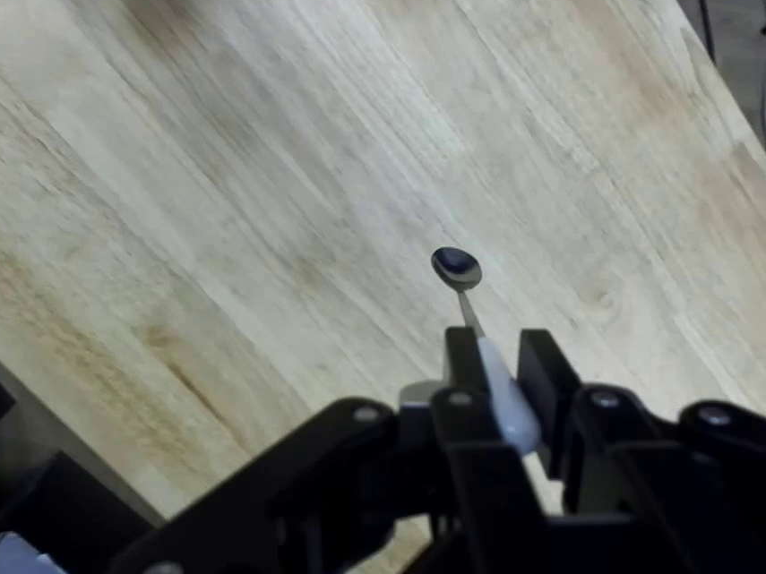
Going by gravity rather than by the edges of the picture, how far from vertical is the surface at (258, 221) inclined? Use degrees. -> 90
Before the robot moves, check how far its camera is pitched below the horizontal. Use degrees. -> 75
